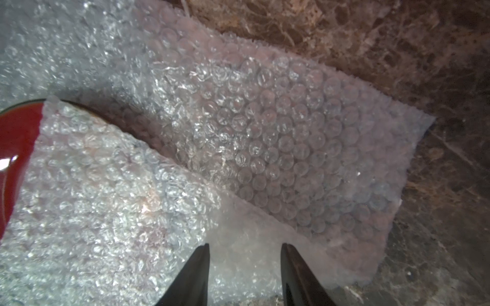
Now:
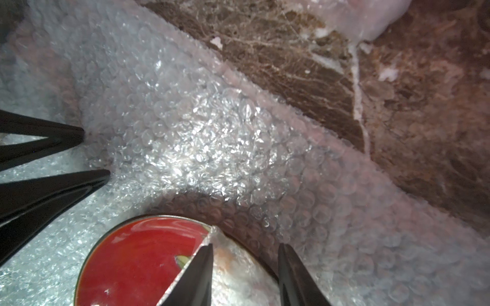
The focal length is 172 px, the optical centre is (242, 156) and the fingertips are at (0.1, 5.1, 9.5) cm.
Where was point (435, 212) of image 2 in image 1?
[242, 40]
